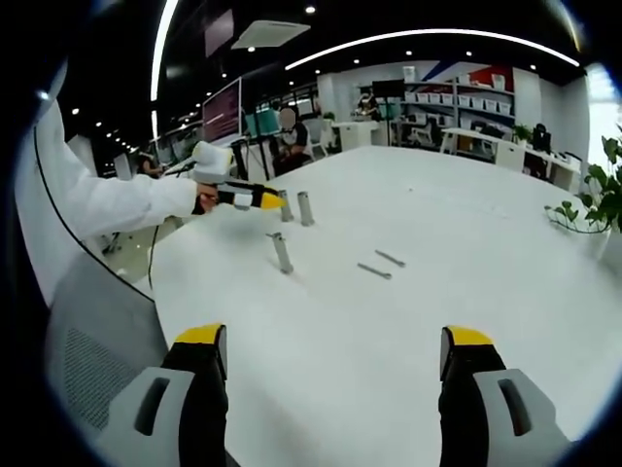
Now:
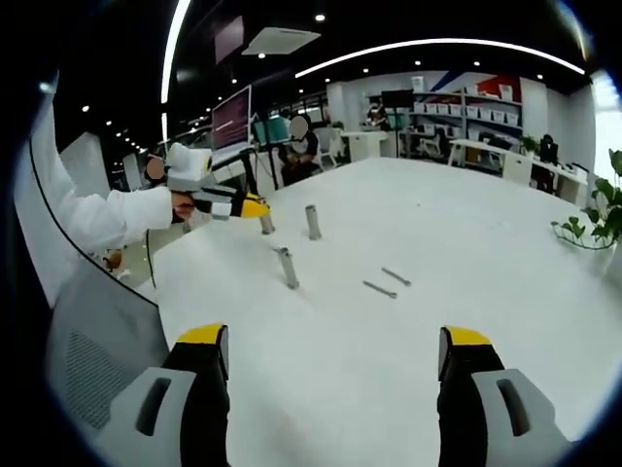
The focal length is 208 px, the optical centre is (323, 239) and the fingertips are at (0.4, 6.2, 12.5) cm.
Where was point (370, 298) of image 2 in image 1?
[364, 281]
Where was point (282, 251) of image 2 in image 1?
[275, 236]
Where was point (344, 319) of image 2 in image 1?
[339, 302]
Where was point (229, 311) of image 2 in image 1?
[225, 300]
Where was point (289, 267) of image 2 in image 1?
[282, 251]
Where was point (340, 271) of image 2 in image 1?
[334, 255]
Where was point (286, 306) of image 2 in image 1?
[280, 293]
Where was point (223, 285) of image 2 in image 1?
[217, 274]
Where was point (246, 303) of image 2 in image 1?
[241, 290]
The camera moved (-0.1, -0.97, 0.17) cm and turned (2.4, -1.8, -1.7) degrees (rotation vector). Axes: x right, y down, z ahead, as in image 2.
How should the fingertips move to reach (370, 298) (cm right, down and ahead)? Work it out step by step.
Same point in image 1: (364, 281)
Lens distortion: small
Corrected for the turn = (364, 281) rotated by (-2.4, 1.8, 1.7) degrees = (370, 292)
Disparity in y = 292 − 298 = -6 px, too small to triangulate
Depth ≈ 25.7 cm
Right of the camera ≈ 6.2 cm
Down from the camera ≈ 7.8 cm
Offset = (right, down, depth) − fingertips = (6.2, 7.8, 25.7) − (0.4, 6.2, 12.5) = (5.8, 1.6, 13.2) cm
Between the fingers? no
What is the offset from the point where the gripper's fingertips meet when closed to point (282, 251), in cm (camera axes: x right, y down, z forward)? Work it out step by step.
Same point in image 1: (275, 236)
Lens distortion: small
Corrected for the turn = (275, 236) rotated by (-2.4, 1.8, 1.7) degrees = (282, 243)
Disparity in y = 243 − 251 = -8 px, too small to triangulate
Depth ≈ 26.4 cm
Right of the camera = (x − centre x) × depth ÷ focal length = (282 − 323) × 26.4 ÷ 208 = -5.2 cm
Down from the camera = (y − centre y) × depth ÷ focal length = (251 − 239) × 26.4 ÷ 208 = 1.5 cm
Offset = (right, down, depth) − fingertips = (-5.2, 1.5, 26.4) − (0.4, 6.2, 12.5) = (-5.6, -4.7, 13.9) cm
Between the fingers? no
